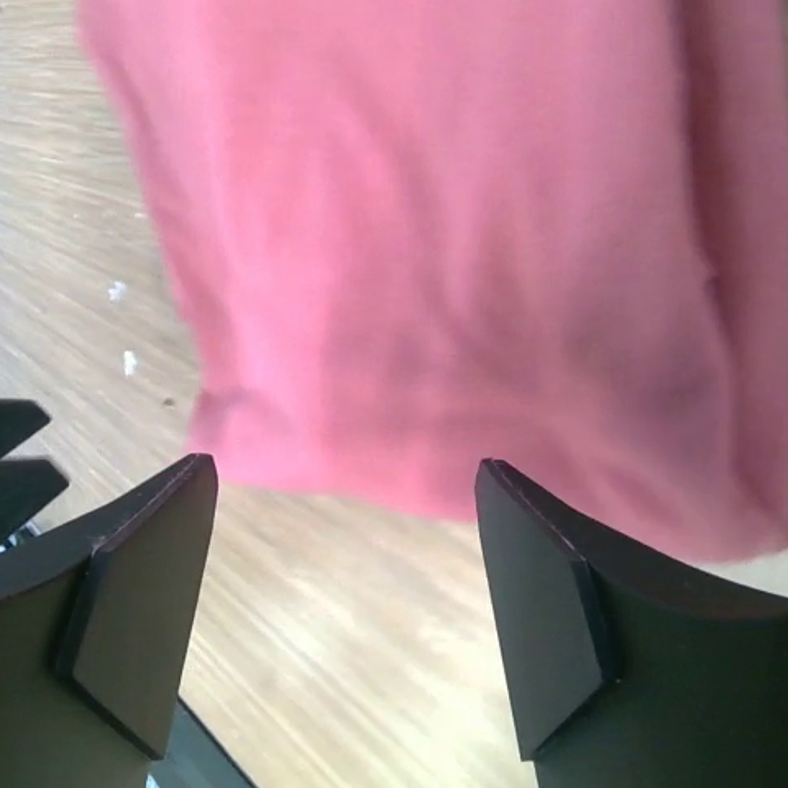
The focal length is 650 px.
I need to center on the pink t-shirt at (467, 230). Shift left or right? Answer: right
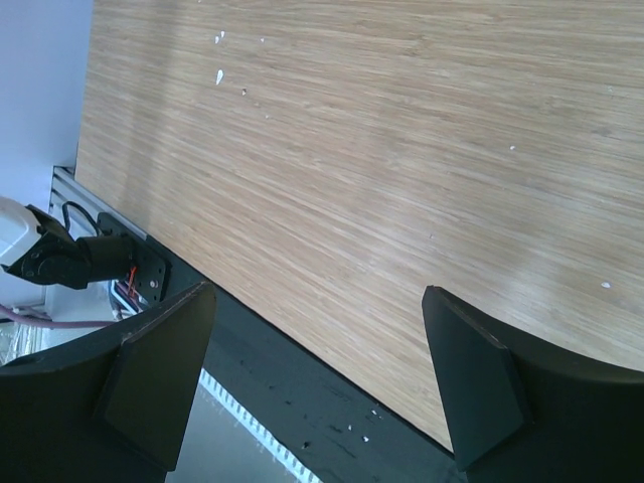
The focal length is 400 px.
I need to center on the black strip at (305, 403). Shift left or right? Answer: left
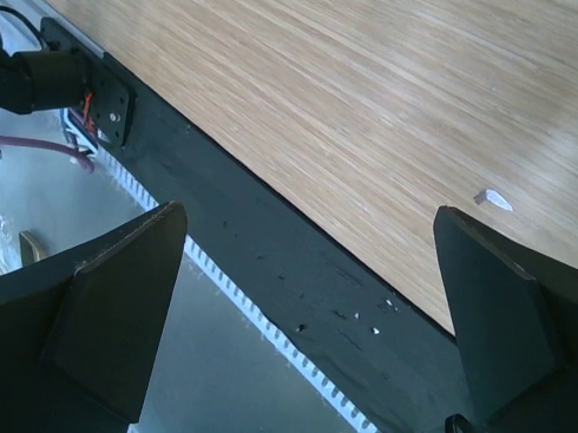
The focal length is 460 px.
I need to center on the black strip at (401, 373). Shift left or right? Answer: right
